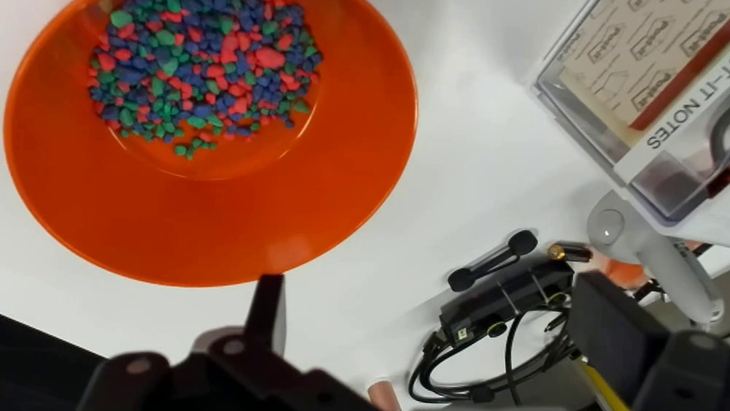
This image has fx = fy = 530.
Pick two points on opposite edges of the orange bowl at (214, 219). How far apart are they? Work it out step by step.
Physical span ≈ 16.8 cm
Edge pixels: (4, 120), (416, 120)
Span in the image = 416 - 4 = 412 px
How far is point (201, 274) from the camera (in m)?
0.286
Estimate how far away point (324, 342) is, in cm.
51.1
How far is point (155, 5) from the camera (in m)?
0.230
